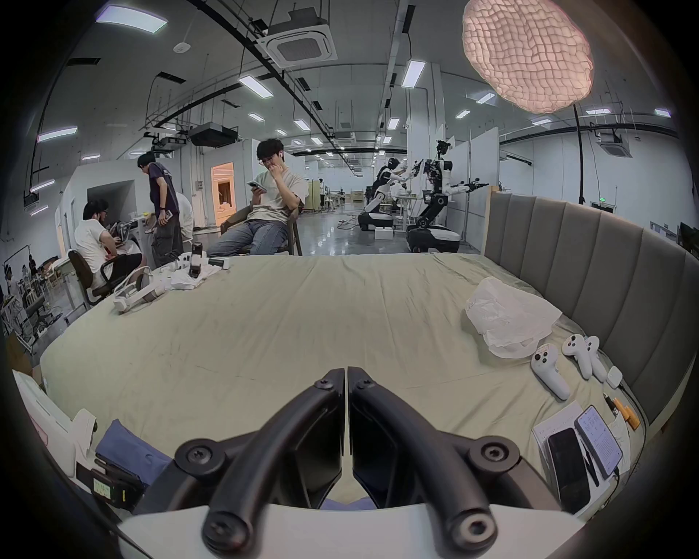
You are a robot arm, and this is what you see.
Depth reading at the spot at pixel 300,361? (Unit: centimeters) Round it. Answer in a sentence. The depth at the spot at pixel 300,361 is 37 cm.
What's the camera depth reading for the spot at pixel 243,143? (Unit: centimeters) Round it. Answer in a sentence. Along the camera's viewing axis, the spot at pixel 243,143 is 543 cm out.
between the spot at pixel 338,186 and the spot at pixel 349,321 which is further from camera
Answer in a sentence. Comparing the spot at pixel 338,186 with the spot at pixel 349,321, the object at greater depth is the spot at pixel 338,186.
How long would a straight line from the spot at pixel 338,186 to the spot at pixel 265,135 be? (Unit: centimeters) Round it. Answer in a sentence. The spot at pixel 338,186 and the spot at pixel 265,135 are 342 cm apart.
